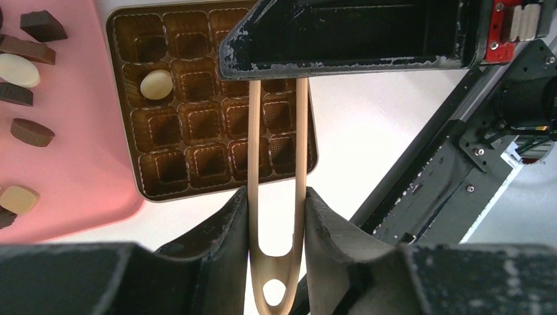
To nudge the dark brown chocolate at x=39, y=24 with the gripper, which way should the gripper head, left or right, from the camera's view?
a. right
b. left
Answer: b
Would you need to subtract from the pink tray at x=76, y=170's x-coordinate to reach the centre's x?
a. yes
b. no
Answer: b
